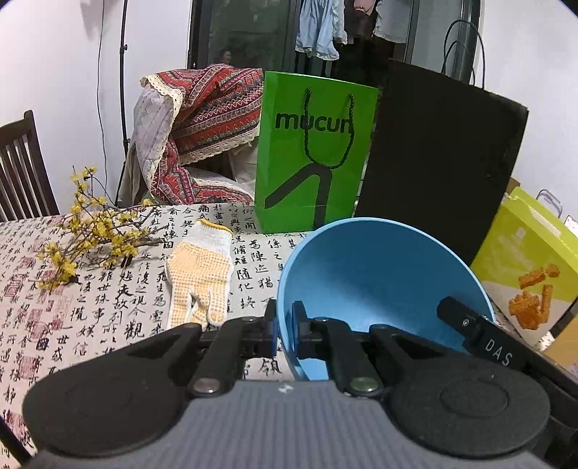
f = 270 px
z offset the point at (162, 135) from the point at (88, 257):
13.3 in
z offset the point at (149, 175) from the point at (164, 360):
25.9 in
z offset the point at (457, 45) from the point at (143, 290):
49.4 in
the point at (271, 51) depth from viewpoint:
59.8 in
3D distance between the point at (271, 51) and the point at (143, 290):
71.1 in
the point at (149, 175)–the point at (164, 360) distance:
31.2 in
